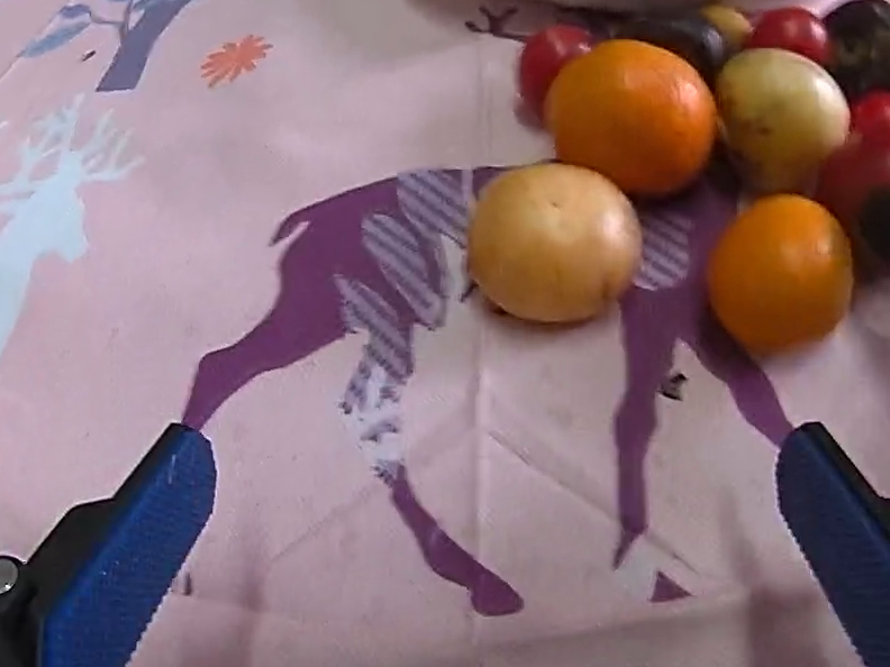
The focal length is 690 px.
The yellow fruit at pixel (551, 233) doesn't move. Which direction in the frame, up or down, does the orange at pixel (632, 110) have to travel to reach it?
Down.
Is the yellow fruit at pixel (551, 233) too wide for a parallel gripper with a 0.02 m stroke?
Yep.
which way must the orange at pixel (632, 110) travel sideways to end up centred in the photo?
Left.
